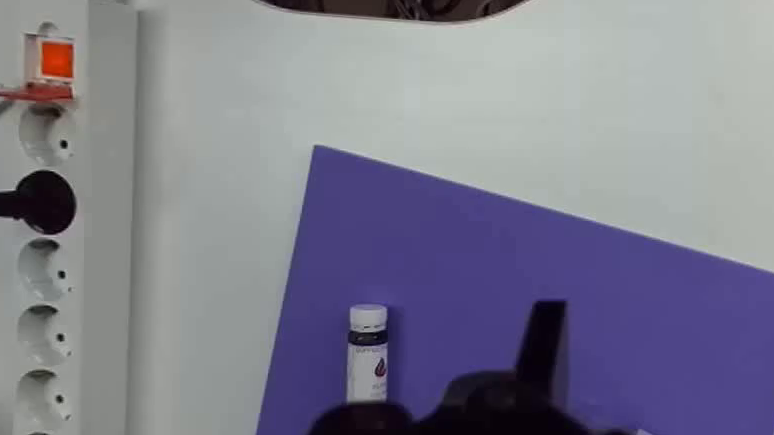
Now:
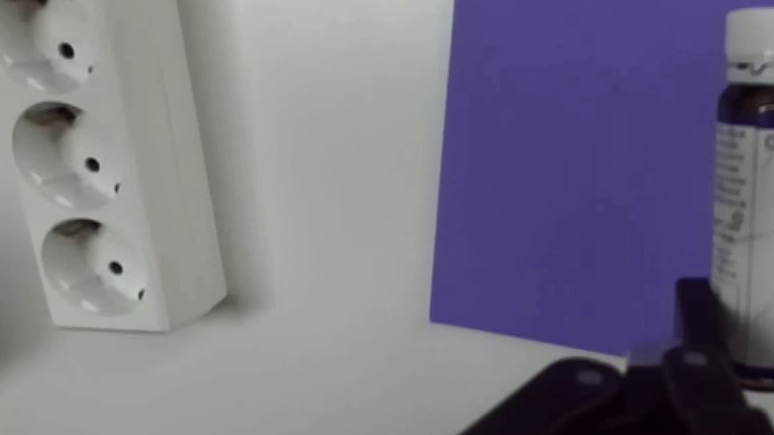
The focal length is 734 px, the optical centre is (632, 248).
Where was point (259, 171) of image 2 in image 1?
[158, 407]
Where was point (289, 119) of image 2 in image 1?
[180, 379]
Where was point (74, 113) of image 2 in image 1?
[52, 374]
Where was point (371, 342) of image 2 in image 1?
out of view
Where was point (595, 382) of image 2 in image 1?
on the gripper
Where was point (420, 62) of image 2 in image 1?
[257, 358]
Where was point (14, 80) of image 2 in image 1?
[27, 355]
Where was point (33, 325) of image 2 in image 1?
out of view
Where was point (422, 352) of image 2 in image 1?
out of view
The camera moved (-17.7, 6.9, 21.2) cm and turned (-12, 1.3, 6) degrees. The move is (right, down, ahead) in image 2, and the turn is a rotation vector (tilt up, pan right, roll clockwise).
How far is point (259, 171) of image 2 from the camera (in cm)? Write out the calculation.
Same point in image 1: (158, 407)
Lens distortion: small
Without the rotation = (158, 407) rotated by (12, -1.3, -6) degrees = (160, 301)
Shift in y = 301 - 171 = 130 px
Pixels from centre = 301 - 248 = 53 px
Depth = (focal length · move down - pixels from centre · move ahead) / shift = (734 · 6.9 - 53 · 21.2) / 130 = (5064.6 - 1123.6) / 130 = 3941 / 130 = 30.3 cm
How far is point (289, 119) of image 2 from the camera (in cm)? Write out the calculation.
Same point in image 1: (180, 379)
Lens distortion: small
Without the rotation = (180, 379) rotated by (12, -1.3, -6) degrees = (175, 272)
Shift in y = 272 - 119 = 153 px
Pixels from centre = 272 - 248 = 24 px
Depth = (focal length · move down - pixels from centre · move ahead) / shift = (734 · 6.9 - 24 · 21.2) / 153 = (5064.6 - 508.8) / 153 = 4555.8 / 153 = 29.8 cm
